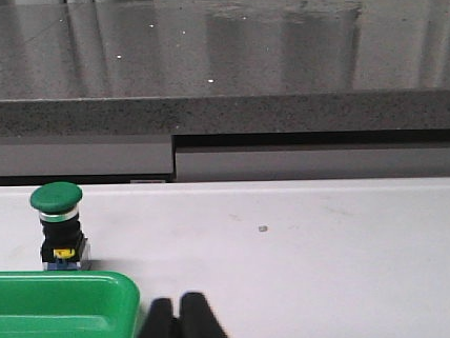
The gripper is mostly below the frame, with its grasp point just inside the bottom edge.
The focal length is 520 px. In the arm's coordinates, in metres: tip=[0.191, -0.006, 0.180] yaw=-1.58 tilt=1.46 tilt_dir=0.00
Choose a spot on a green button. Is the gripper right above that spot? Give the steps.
Green button: pixel (59, 223)
Where the gripper would land: below the picture
Gap right in the picture: about -0.093 m
Gap up in the picture: about 0.238 m
Picture right, in the arm's axes = (cos(yaw), sin(yaw)) = (cos(-1.58), sin(-1.58)) = (-0.009, -1.000)
Picture up, in the arm's axes = (-sin(yaw), cos(yaw)) = (1.000, -0.009)
Move = gap right * picture right + gap up * picture up = -0.093 * (-0.009, -1.000) + 0.238 * (1.000, -0.009) = (0.239, 0.091) m
Target = tip + move = (0.191, -0.006) + (0.239, 0.091) = (0.430, 0.085) m
Length of the move = sqrt(0.239^2 + 0.091^2) = 0.256 m
Lined up (within 0.02 m)? 0.256 >= 0.02, so no
